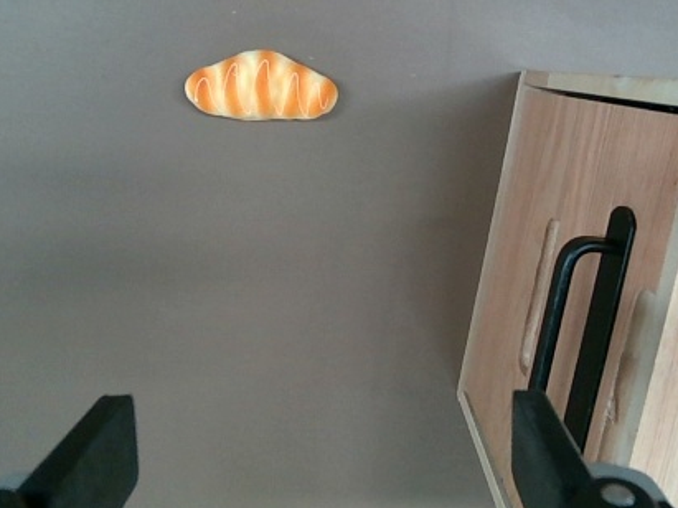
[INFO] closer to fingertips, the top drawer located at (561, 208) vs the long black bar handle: long black bar handle
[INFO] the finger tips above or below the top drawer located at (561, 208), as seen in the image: below
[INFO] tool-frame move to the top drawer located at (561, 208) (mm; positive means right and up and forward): 155, -28, 302
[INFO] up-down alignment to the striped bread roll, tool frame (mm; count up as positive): 57
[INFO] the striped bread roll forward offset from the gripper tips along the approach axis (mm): 419
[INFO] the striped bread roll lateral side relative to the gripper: left
